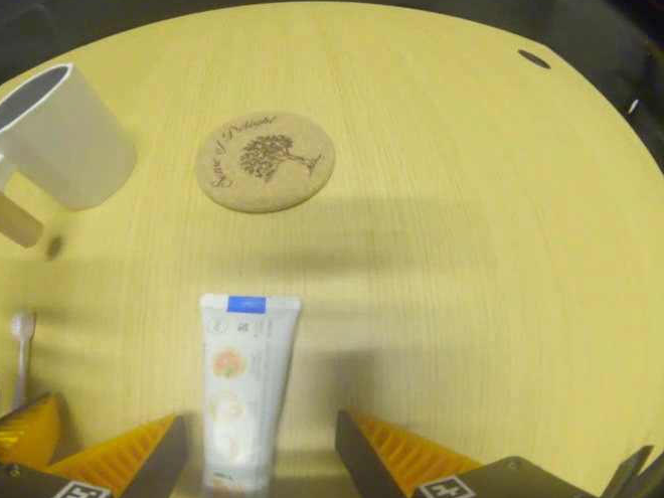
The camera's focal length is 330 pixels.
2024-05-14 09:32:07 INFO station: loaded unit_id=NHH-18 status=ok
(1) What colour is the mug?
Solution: The mug is white.
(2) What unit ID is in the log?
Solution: The unit ID in the log is NHH-18.
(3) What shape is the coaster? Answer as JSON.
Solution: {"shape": "round"}
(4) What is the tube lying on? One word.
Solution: Table
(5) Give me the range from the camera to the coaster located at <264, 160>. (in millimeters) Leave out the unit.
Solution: 203
